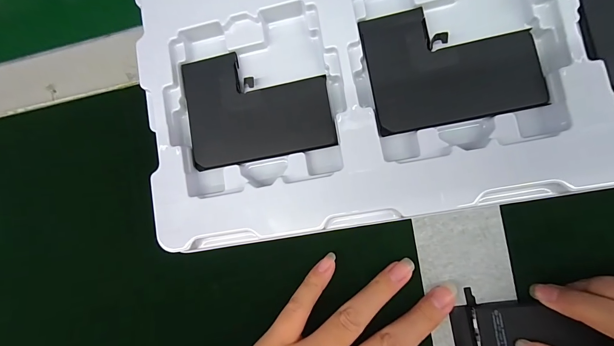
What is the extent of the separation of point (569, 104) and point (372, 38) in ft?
0.304

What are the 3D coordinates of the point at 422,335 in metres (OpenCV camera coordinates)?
(0.064, 0.089, 0.165)

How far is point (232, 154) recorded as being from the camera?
0.163m

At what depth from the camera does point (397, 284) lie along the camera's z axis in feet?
0.571

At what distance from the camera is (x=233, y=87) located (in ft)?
0.529

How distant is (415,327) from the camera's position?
0.548 ft

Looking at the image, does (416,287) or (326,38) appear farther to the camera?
(416,287)

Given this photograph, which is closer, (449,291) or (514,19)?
(514,19)

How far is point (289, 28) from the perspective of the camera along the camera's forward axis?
0.539ft

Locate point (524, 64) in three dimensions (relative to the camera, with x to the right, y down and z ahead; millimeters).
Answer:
(103, -52, 143)

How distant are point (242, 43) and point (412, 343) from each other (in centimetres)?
18.8

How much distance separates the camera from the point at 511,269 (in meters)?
0.174

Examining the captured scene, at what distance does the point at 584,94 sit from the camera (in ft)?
0.429

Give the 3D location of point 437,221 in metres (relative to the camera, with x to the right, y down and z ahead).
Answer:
(0.079, 0.029, 0.182)

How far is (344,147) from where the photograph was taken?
5.69 inches

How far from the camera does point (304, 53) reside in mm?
162

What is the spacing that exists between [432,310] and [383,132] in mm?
105

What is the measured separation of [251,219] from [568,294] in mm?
166

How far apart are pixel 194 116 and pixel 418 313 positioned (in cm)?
16.8

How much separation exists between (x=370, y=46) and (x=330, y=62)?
2.2 centimetres
